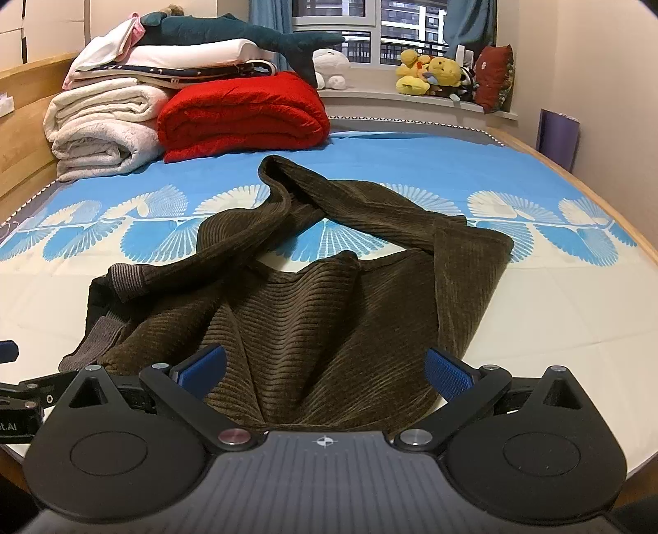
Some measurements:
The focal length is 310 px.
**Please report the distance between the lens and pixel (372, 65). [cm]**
189.0 cm

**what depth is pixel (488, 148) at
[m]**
1.055 m

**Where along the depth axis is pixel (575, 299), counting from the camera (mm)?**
396 mm

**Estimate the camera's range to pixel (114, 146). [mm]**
854 mm

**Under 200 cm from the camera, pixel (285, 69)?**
yes

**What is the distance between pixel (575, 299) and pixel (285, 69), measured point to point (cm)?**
119.9 cm

